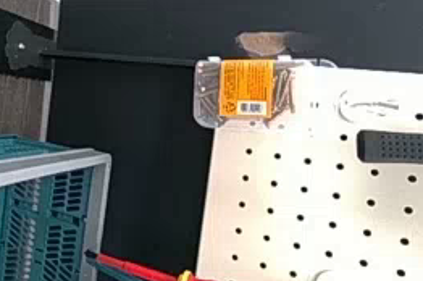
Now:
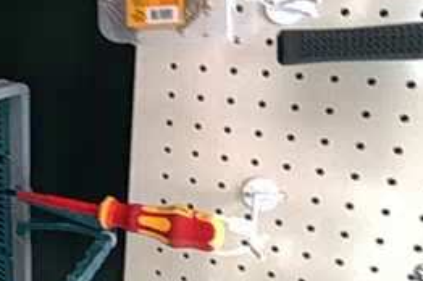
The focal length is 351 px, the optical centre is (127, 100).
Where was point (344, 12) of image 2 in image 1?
[419, 116]
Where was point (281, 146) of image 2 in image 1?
[357, 240]
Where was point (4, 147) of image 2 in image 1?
[81, 211]
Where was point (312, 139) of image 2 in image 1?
[390, 237]
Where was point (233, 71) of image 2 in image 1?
[307, 162]
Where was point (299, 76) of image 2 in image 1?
[375, 173]
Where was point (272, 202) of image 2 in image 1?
out of view
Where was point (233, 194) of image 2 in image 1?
out of view
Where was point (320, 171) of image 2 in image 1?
[401, 273]
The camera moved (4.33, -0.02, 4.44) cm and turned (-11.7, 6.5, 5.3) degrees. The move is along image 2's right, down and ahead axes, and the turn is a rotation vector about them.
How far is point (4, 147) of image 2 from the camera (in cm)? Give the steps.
In image 1: (81, 211)
Lens distortion: small
Without the rotation = (81, 211) rotated by (11.7, -6.5, -5.3) degrees = (50, 143)
Shift in x = 50 - 4 = 46 px
Pixels from centre = 50 - 127 = -77 px
Depth = (focal length * move right - pixels from centre * move ahead) / shift = (351 * 4.33 - (-77) * 4.44) / 46 = (1519.83 - (-341.88)) / 46 = 1861.71 / 46 = 40.5 cm
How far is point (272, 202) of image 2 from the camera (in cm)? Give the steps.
In image 1: out of view, so can't triangulate
Depth ≈ 34.0 cm
